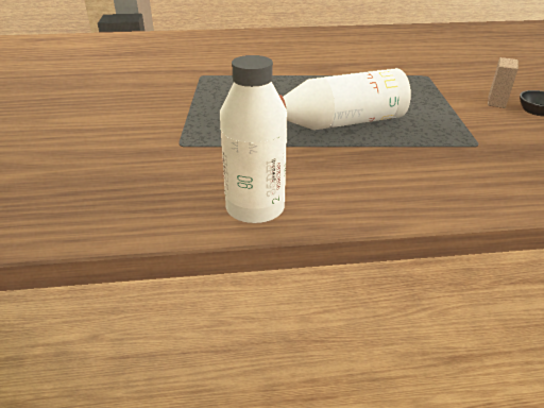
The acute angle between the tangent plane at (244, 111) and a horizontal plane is 63°.
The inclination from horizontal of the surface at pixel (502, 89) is 90°.
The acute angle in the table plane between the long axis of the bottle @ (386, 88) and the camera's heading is 72°.
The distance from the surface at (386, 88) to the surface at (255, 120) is 9.0in.
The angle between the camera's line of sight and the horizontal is 36°.
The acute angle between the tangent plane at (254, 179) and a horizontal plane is 90°.
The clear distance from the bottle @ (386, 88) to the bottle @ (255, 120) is 3.7in.
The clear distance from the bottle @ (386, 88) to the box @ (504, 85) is 5.1in.
